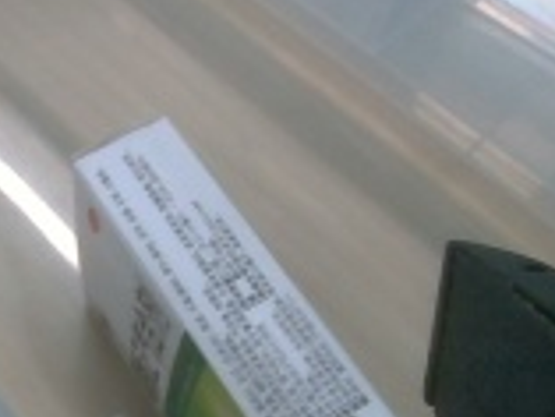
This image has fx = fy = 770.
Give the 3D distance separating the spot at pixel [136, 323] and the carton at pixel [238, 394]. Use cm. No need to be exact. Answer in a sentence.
In the real scene, the spot at pixel [136, 323] and the carton at pixel [238, 394] are separated by 5 centimetres, point to point.
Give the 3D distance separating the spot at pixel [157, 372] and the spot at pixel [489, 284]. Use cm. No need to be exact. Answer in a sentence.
In the real scene, the spot at pixel [157, 372] and the spot at pixel [489, 284] are separated by 13 centimetres, point to point.
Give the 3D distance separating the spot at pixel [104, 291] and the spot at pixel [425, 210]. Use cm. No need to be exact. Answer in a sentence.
In the real scene, the spot at pixel [104, 291] and the spot at pixel [425, 210] are separated by 14 centimetres, point to point.
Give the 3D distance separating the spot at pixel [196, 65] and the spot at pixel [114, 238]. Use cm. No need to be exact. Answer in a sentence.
In the real scene, the spot at pixel [196, 65] and the spot at pixel [114, 238] are separated by 16 centimetres, point to point.
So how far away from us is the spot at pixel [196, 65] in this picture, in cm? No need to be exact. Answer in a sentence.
The z-distance from the camera to the spot at pixel [196, 65] is 32 centimetres.
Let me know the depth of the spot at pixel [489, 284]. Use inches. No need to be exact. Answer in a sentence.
Looking through the camera, the spot at pixel [489, 284] is about 4 inches away.
